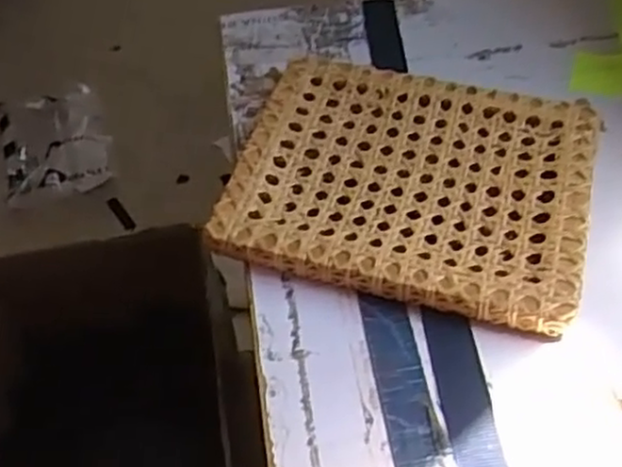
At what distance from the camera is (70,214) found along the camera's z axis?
1.68m

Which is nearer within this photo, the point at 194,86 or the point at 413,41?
the point at 413,41

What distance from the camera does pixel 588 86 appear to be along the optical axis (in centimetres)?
77.8

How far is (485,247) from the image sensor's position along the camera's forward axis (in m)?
0.62

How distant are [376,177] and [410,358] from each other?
181mm

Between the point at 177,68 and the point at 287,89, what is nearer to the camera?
the point at 287,89

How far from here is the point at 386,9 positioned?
2.853ft

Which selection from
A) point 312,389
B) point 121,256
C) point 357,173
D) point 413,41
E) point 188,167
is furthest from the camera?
point 188,167

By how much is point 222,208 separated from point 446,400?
0.833 ft

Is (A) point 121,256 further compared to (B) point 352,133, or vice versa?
(A) point 121,256

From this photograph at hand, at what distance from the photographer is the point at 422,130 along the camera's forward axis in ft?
2.35

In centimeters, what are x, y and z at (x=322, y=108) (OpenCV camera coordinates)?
(1.2, -12.5, 73.7)

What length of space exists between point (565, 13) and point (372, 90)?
0.908ft

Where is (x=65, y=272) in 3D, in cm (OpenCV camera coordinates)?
(-37.4, 5.9, 110.9)

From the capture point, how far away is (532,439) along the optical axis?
0.54m

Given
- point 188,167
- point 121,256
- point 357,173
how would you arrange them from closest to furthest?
point 357,173, point 121,256, point 188,167

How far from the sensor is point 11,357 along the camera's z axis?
1.13m

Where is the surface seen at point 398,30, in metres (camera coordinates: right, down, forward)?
(0.101, -0.235, 0.849)

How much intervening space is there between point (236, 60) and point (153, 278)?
425 mm

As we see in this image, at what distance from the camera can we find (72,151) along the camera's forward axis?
1.64 meters

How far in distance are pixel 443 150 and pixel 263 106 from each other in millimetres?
191

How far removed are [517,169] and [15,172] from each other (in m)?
1.33

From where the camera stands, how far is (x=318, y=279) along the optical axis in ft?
2.05
